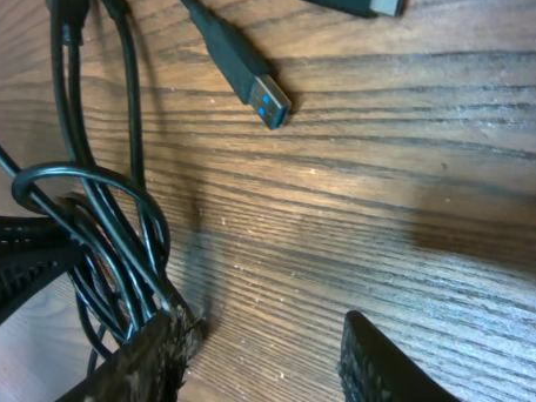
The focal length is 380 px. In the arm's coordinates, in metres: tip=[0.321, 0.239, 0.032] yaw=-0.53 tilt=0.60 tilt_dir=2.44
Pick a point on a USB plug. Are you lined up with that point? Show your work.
USB plug: pixel (377, 1)
Going straight down, the gripper lands at: (338, 260)
Gap right in the image ≈ 0.007 m
Gap up in the image ≈ 0.077 m
Image right, in the arm's axes = (cos(yaw), sin(yaw)) = (cos(-0.53), sin(-0.53)) = (0.863, -0.506)
Image up, in the arm's axes = (-sin(yaw), cos(yaw)) = (0.506, 0.863)
Move = gap right × image right + gap up × image up = 0.007 × (0.863, -0.506) + 0.077 × (0.506, 0.863) = (0.045, 0.063) m
New position = tip + move = (0.321, 0.239) + (0.045, 0.063) = (0.366, 0.302) m
Distance to move = √(0.045² + 0.063²) = 0.077 m
Lined up (within 0.02 m)? 0.077 ≥ 0.02, so no
